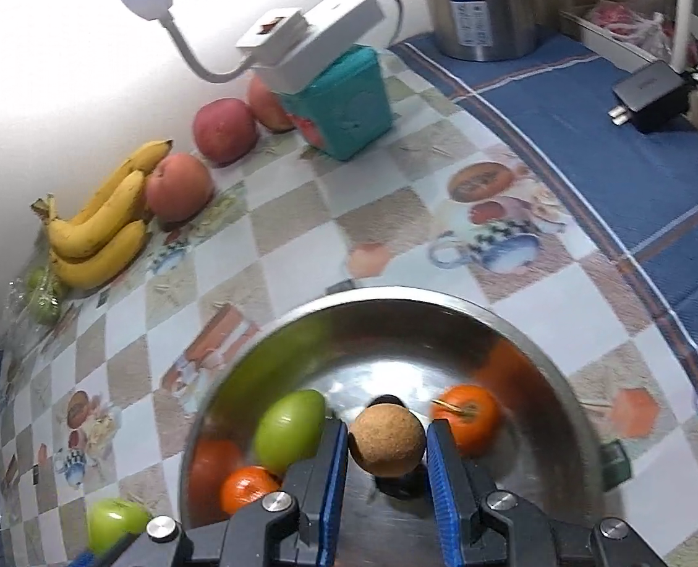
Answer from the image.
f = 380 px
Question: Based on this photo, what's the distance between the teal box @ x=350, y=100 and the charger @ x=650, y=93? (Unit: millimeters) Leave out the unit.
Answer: 262

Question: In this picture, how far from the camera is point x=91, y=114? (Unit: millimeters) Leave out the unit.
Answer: 377

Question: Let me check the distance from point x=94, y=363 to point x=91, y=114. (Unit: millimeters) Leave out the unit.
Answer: 315

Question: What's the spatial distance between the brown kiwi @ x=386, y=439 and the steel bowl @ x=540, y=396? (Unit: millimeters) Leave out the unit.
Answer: 98

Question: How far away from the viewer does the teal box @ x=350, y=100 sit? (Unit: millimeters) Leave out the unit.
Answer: 294

